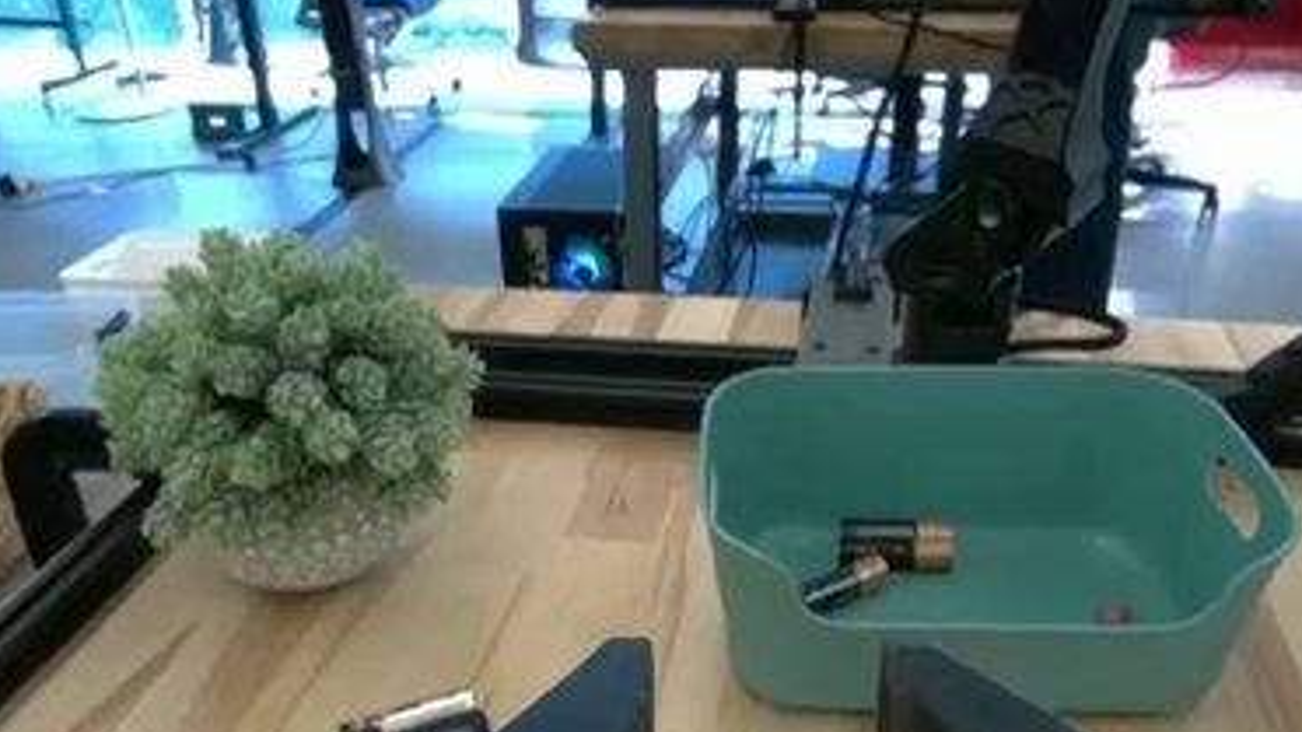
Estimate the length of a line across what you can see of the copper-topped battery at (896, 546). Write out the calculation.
True span ≈ 5.0 cm
Endpoints: (838, 546), (953, 546)
Span in the image = 953 - 838 = 115 px
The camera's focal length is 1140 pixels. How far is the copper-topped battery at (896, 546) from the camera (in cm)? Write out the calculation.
Depth = focal length · true span / span in the image = 1140 · 5.0 / 115 = 49.6 cm
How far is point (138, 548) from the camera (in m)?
0.509
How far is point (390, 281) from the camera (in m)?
0.457
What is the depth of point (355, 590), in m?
0.493
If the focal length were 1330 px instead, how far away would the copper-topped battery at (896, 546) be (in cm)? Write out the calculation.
Depth = focal length · true span / span in the image = 1330 · 5.0 / 115 = 57.8 cm
